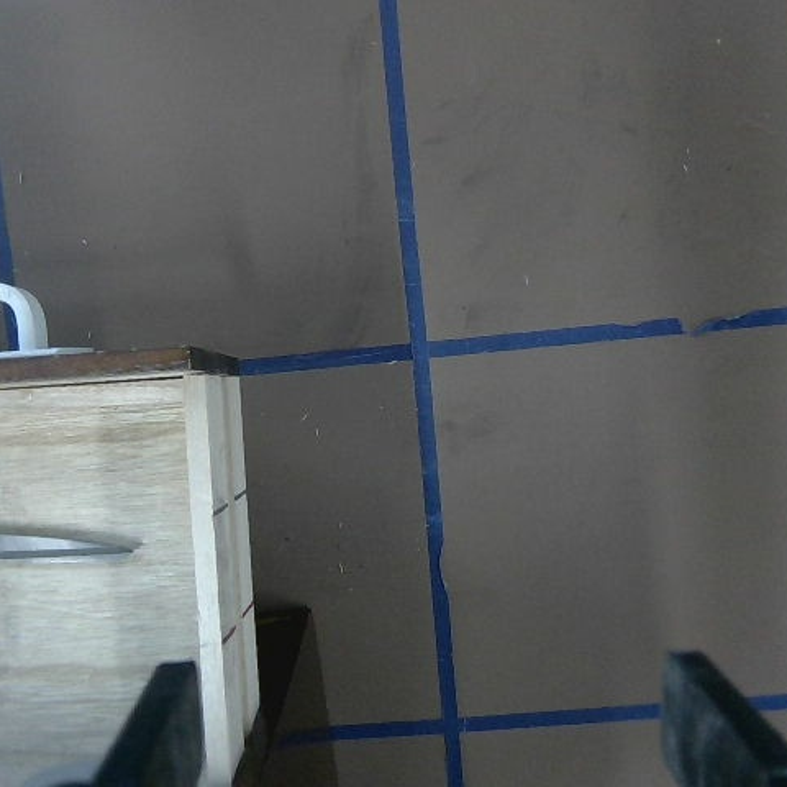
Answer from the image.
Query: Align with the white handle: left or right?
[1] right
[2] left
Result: [2] left
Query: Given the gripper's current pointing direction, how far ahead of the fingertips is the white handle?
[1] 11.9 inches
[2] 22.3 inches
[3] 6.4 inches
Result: [3] 6.4 inches
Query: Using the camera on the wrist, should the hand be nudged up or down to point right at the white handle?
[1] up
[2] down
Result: [1] up
